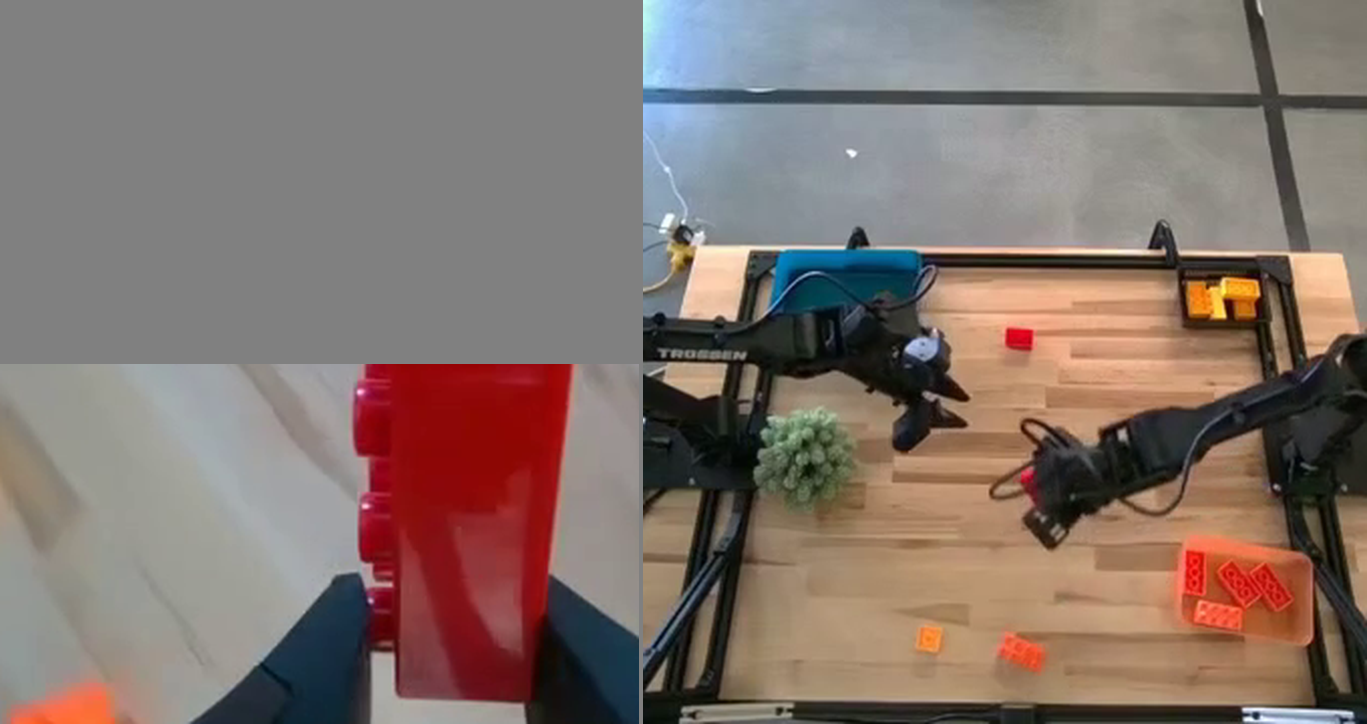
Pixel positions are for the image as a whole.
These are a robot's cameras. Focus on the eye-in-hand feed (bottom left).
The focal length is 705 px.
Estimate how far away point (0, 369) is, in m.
0.274
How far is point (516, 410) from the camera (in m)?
0.074
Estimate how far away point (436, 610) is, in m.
0.085
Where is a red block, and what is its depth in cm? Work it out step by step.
Position in the image: (466, 443)
Edges: (353, 441), (564, 441)
Size in pixels = 564 - 353 = 211 px
Real size: about 2.4 cm
Depth = focal length * real size / size in pixels = 705 * 2.4 / 211 = 8.0 cm
